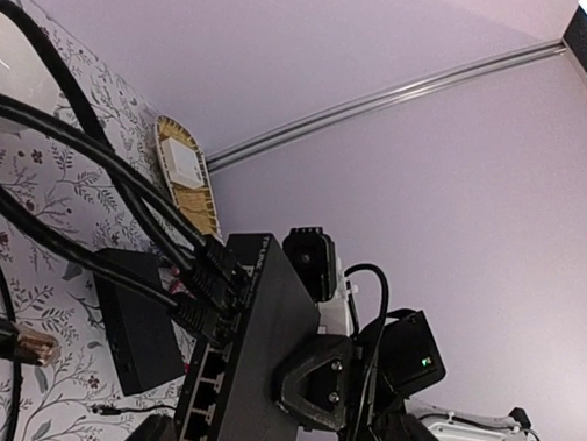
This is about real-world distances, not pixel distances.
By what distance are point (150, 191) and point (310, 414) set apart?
0.163 m

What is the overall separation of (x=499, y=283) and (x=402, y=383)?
0.527 m

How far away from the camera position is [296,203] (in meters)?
0.872

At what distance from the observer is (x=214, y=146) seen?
2.963 feet

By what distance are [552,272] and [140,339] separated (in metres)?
0.774

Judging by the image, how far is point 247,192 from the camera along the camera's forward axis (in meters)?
0.908

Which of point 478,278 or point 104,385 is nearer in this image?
point 104,385

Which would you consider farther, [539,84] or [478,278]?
[539,84]

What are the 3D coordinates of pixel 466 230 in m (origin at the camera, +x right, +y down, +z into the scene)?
(0.361, 0.020, 0.773)

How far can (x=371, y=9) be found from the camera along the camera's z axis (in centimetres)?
61.2

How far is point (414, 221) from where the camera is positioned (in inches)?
31.60

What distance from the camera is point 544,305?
693 millimetres

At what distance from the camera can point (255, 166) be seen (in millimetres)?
919

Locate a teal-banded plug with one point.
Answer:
(11,336)

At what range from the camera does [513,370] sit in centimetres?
67.7

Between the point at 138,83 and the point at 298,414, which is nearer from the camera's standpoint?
the point at 298,414

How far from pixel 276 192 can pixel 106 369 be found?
0.598 metres

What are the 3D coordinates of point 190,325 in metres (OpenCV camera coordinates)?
(-0.041, 0.042, 0.151)
